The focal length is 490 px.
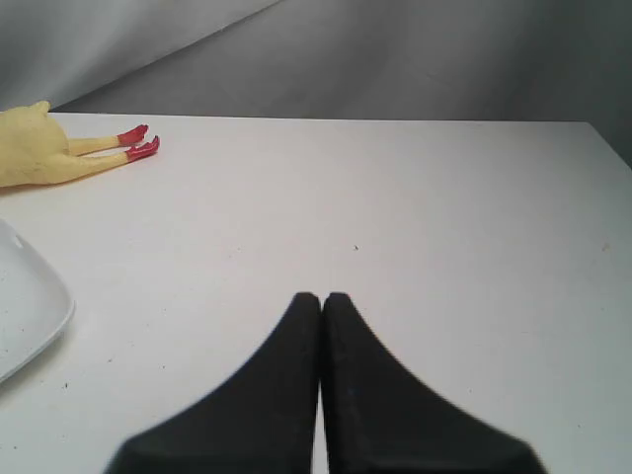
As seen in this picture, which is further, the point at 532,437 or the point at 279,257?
the point at 279,257

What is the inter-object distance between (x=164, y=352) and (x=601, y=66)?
0.822 metres

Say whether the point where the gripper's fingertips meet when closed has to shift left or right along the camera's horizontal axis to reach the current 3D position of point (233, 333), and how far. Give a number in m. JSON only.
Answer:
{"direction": "left", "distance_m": 0.063}

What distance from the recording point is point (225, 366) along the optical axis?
0.341 metres

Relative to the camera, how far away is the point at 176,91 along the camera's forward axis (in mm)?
940

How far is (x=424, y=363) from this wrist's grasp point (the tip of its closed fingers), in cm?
24.5

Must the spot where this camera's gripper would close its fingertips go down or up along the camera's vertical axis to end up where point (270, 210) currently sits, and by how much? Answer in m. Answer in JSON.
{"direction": "up", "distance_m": 0.040}

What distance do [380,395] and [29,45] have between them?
3.417ft

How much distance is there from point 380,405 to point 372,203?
1.491 ft

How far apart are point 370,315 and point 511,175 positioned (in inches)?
11.33

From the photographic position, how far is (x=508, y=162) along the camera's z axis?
23.25 inches

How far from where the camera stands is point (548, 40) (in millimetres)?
806

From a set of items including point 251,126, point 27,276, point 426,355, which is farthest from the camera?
point 251,126

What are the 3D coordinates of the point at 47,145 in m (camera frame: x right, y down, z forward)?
(-0.292, -0.078, 0.537)

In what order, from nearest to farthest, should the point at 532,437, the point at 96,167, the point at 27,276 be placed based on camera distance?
1. the point at 532,437
2. the point at 27,276
3. the point at 96,167

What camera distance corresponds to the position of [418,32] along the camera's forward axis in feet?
2.726

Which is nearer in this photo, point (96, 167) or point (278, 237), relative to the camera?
point (278, 237)

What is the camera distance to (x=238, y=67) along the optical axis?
0.903 metres

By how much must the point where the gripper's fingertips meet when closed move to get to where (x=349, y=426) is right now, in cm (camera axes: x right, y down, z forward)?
(0.3, -0.7, -5.9)

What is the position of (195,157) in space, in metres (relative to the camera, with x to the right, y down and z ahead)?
(-0.150, -0.075, 0.610)

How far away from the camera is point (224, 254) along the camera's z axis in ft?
1.464

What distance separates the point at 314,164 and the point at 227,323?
270 mm

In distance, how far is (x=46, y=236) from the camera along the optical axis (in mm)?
472

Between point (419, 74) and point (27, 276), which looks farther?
point (419, 74)

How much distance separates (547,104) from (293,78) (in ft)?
1.484

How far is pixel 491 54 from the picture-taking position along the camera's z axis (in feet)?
2.727

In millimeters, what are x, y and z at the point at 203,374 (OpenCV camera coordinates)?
(-76, 108, 336)
